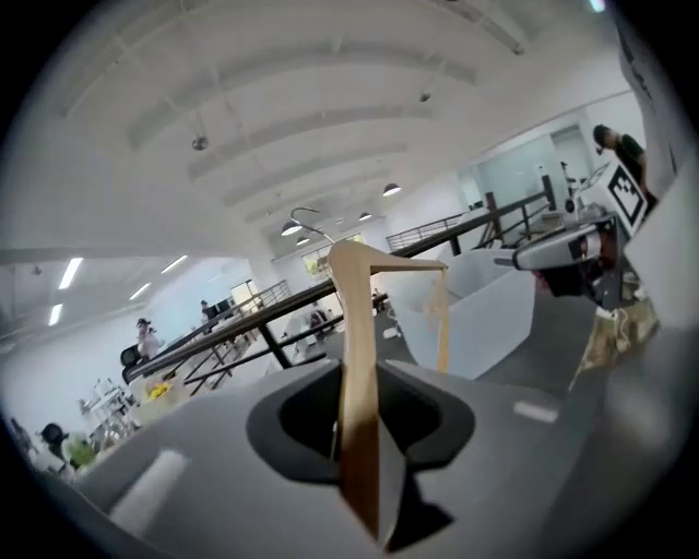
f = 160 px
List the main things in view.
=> wooden hanger, white bin, railings, ceiling lamps, people
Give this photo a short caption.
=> Wooden hanger held up in a bright workspace
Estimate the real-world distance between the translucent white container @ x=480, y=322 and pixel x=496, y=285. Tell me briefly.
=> approx 8.3 centimeters
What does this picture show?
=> A fisheye view of a wooden clothes hanger in front of a black gripper, with a white bin, dark railings and a few people in a large white room behind it.
